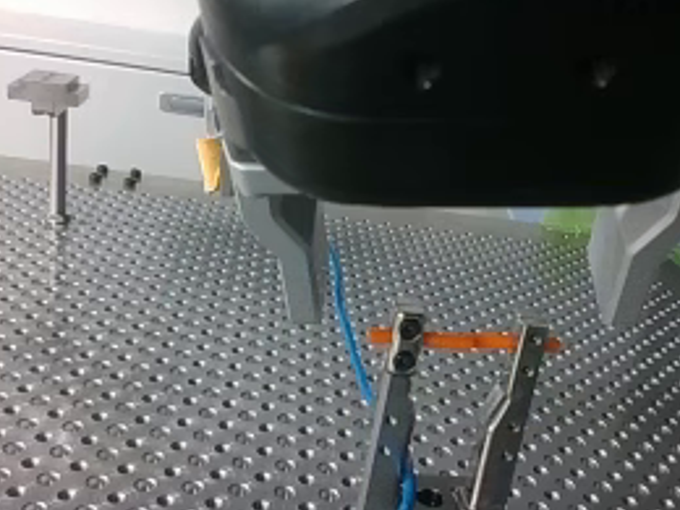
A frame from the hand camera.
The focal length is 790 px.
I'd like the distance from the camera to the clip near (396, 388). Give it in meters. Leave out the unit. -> 0.154
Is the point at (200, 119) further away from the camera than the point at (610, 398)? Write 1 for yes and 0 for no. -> 1
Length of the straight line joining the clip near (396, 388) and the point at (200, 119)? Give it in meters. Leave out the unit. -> 1.100
